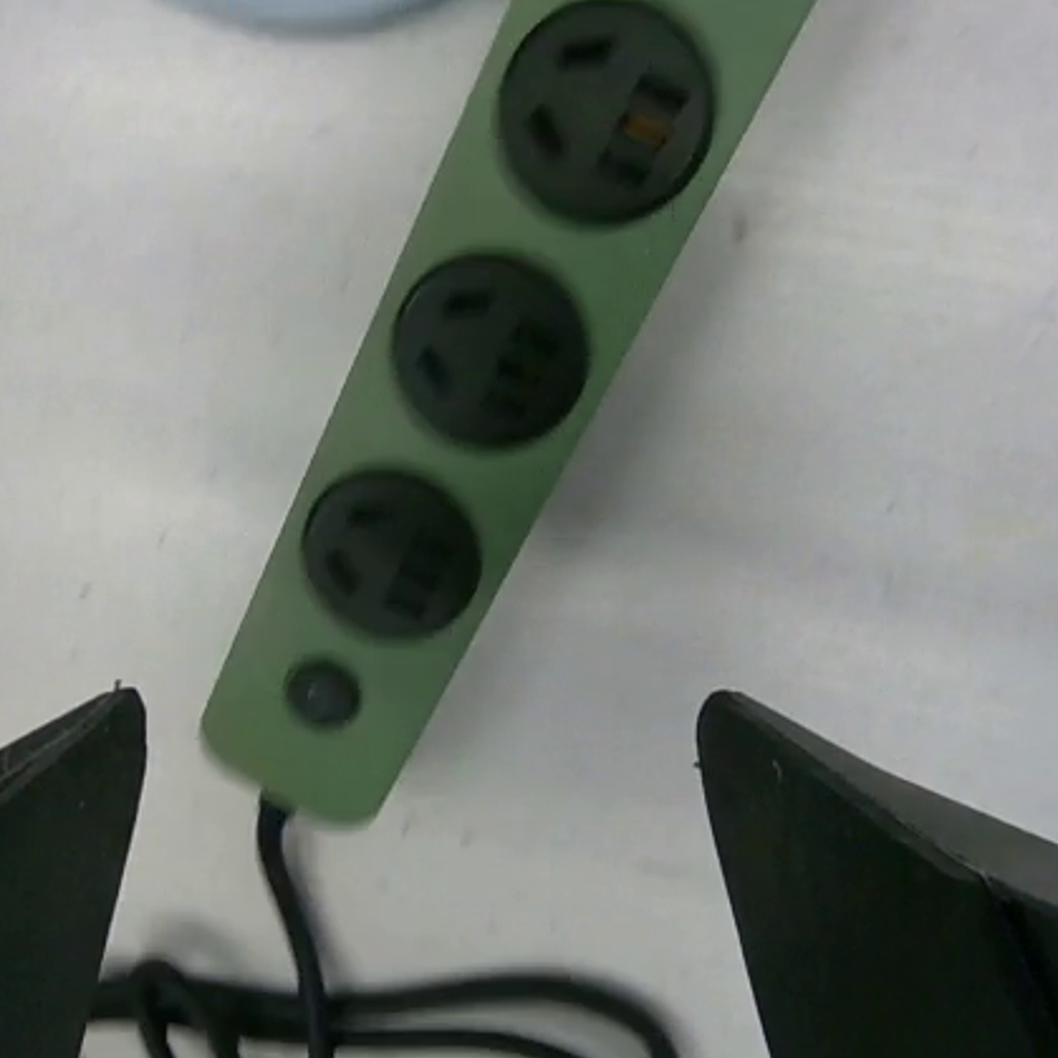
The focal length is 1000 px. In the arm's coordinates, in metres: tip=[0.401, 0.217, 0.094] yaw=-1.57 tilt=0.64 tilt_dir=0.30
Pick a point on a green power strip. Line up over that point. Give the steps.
Green power strip: at (619, 92)
Going straight down, the gripper lands at: (477, 620)
Offset right in the picture ~ 0.023 m
Offset up in the picture ~ 0.092 m
Picture right, in the arm's axes = (cos(yaw), sin(yaw)) = (cos(-1.57), sin(-1.57)) = (0.001, -1.000)
Picture up, in the arm's axes = (-sin(yaw), cos(yaw)) = (1.000, 0.001)
Move = offset right * picture right + offset up * picture up = 0.023 * (0.001, -1.000) + 0.092 * (1.000, 0.001) = (0.092, -0.023) m
Target = tip + move = (0.401, 0.217) + (0.092, -0.023) = (0.493, 0.194) m
Length of the move = sqrt(0.092**2 + (-0.023)**2) = 0.095 m
Lined up before the move (within 0.02 m)? 0.095 >= 0.02, so no
